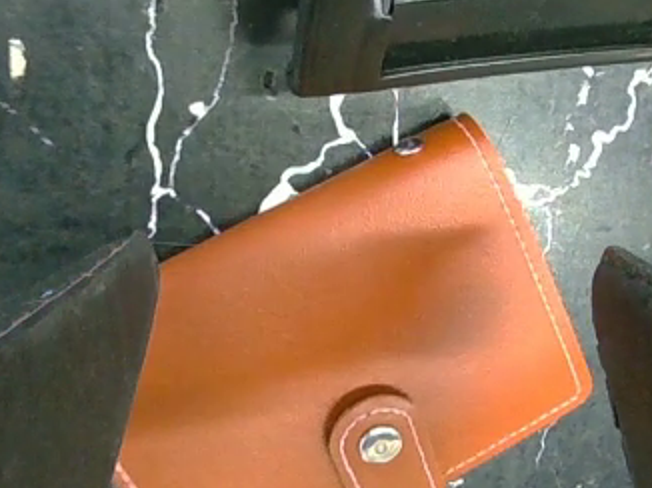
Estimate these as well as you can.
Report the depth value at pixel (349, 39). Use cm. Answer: About 12.6 centimetres from the camera.
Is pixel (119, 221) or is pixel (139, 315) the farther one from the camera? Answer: Pixel (119, 221), by depth.
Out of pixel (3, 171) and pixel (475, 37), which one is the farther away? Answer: Pixel (3, 171) is the more distant one.
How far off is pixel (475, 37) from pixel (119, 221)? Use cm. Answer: Estimated: 8.5 centimetres.
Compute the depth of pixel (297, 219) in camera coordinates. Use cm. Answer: It's roughly 16.8 centimetres from the lens.
